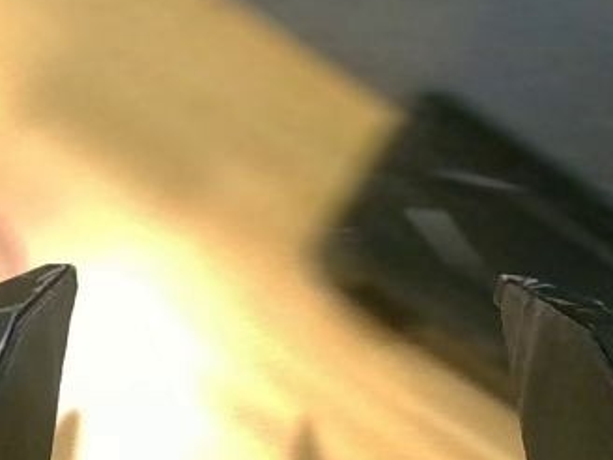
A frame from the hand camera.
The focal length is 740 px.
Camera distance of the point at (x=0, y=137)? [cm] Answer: From the look of it, the point at (x=0, y=137) is 25.8 cm from the camera.
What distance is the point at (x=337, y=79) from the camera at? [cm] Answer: The range from the camera to the point at (x=337, y=79) is 30.5 cm.
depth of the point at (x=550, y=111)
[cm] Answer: The scene depth at the point at (x=550, y=111) is 26.6 cm.
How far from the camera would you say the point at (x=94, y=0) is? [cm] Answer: Looking through the camera, the point at (x=94, y=0) is about 28.4 cm away.
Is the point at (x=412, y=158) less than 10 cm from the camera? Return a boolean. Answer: False
